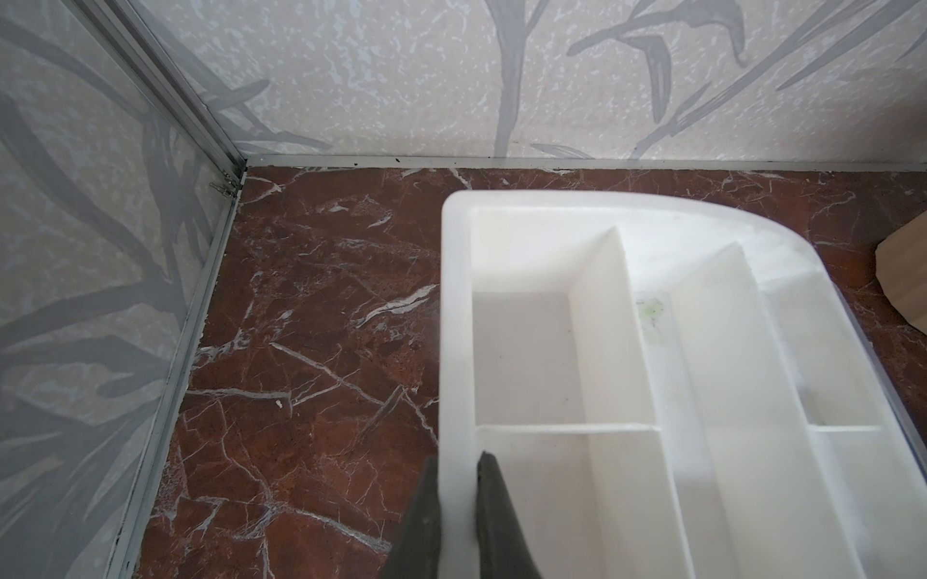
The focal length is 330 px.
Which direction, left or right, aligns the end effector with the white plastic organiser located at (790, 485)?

Right

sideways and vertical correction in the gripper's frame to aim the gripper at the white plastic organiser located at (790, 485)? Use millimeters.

Right 140 millimeters / down 45 millimeters

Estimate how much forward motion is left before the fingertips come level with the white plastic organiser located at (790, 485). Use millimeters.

Approximately 25 millimeters

